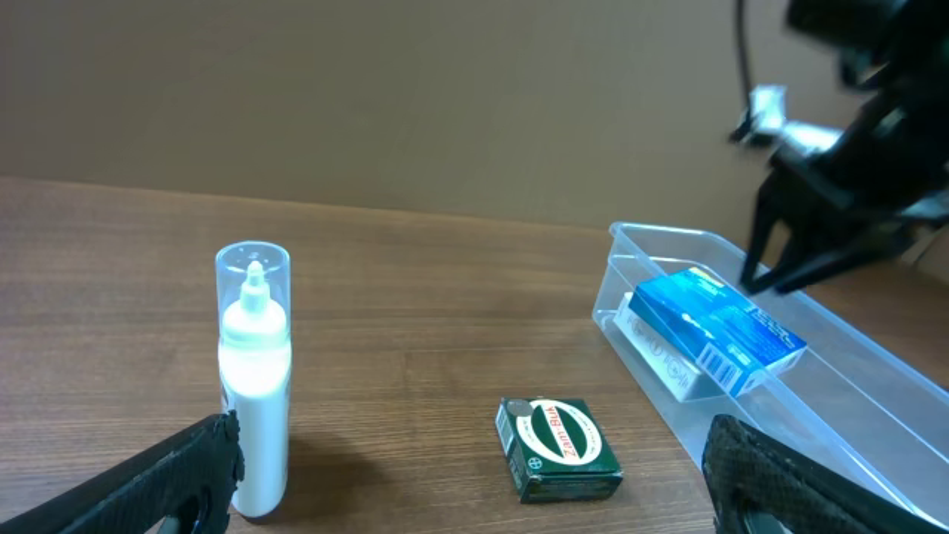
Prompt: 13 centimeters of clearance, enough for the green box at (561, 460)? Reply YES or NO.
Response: YES

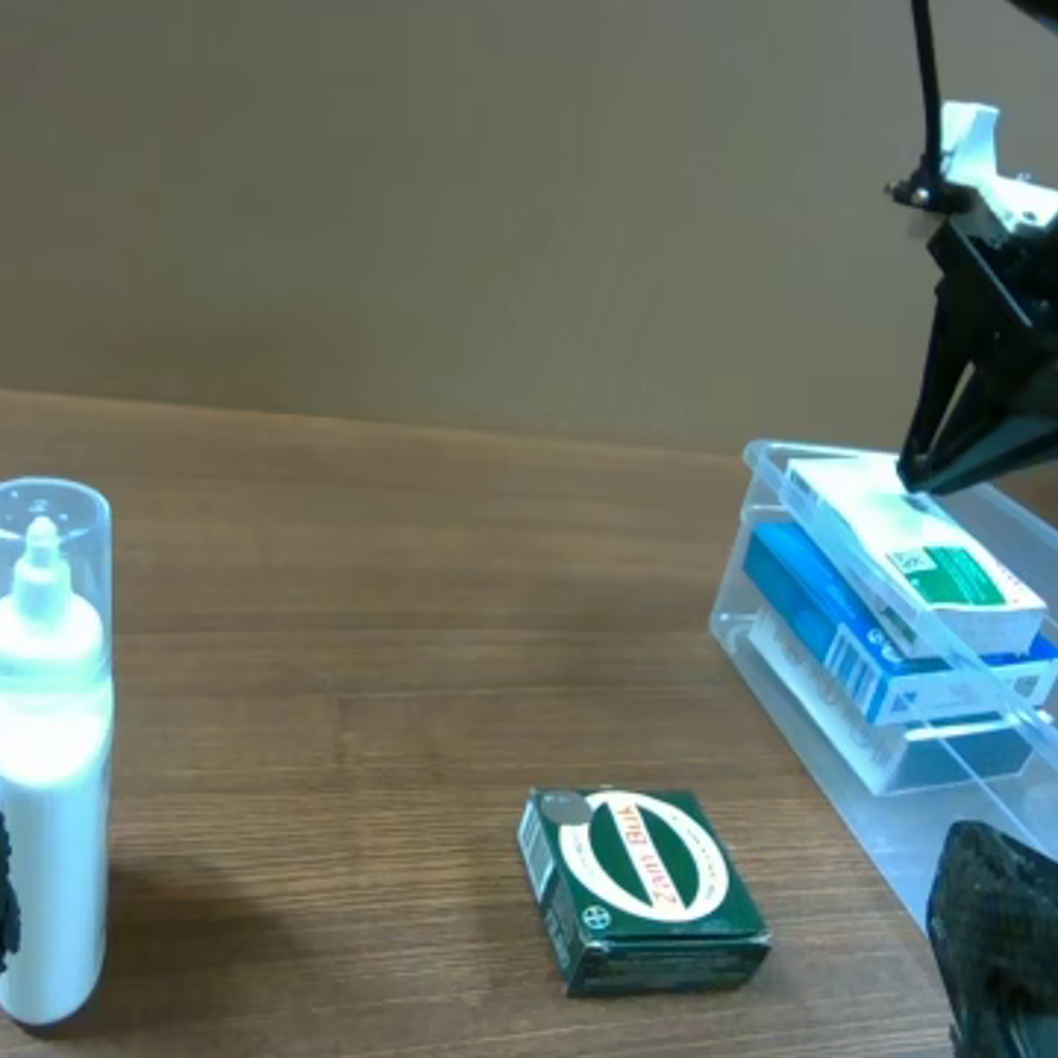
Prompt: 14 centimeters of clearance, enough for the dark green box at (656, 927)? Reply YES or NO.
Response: YES

